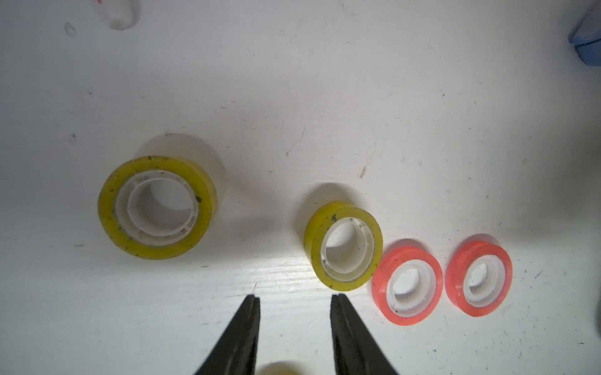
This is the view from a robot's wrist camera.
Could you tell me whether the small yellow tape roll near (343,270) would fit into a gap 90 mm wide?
yes
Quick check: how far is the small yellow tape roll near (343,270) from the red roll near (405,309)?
64 mm
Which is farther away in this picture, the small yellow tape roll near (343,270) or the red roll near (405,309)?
the red roll
